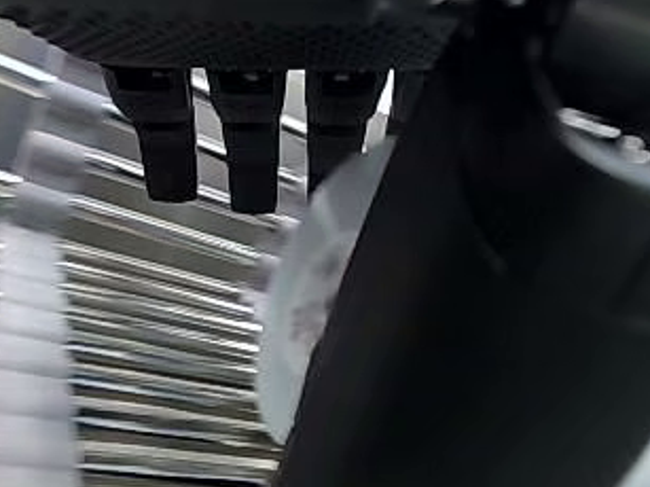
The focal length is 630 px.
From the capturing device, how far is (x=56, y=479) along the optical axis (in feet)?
0.48

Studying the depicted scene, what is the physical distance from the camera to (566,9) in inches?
1.97

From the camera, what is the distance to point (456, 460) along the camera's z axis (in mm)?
59

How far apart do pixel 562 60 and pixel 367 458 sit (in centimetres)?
4.0

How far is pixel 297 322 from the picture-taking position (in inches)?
4.63

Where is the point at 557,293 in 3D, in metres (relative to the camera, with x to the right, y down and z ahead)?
(0.018, 0.004, 0.050)

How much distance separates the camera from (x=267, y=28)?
7.0cm

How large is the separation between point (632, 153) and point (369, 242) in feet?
0.07

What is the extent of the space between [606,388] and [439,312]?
0.02 metres

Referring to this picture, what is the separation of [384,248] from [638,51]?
0.03m

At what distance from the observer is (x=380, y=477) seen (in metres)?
0.06

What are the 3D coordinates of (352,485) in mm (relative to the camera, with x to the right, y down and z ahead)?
(3, 25, 63)

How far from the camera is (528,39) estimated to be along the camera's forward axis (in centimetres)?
5.1

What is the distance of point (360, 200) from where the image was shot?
111 millimetres

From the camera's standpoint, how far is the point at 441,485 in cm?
6.1

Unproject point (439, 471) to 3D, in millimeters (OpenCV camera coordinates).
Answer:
(11, 22, 60)
